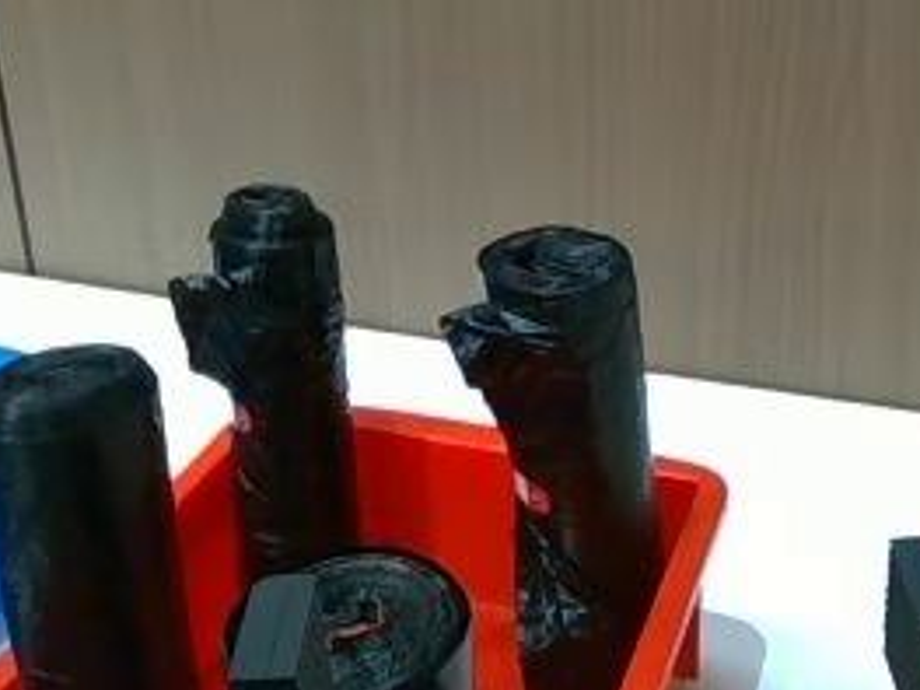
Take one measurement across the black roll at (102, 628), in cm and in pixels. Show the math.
Physical size: about 4.2 cm
Edge pixels: (11, 643), (187, 616)
Size in the image = sqrt((187 - 11)^2 + (643 - 616)^2) = 178 px
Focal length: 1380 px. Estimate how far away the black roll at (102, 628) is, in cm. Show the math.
Distance from the camera = focal length * physical size / size in the image = 1380 * 4.2 / 178 = 32.6 cm
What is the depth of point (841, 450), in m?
0.598
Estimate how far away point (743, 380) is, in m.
0.647
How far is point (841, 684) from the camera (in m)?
0.463
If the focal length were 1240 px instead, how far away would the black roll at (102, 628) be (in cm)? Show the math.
Distance from the camera = focal length * physical size / size in the image = 1240 * 4.2 / 178 = 29.3 cm
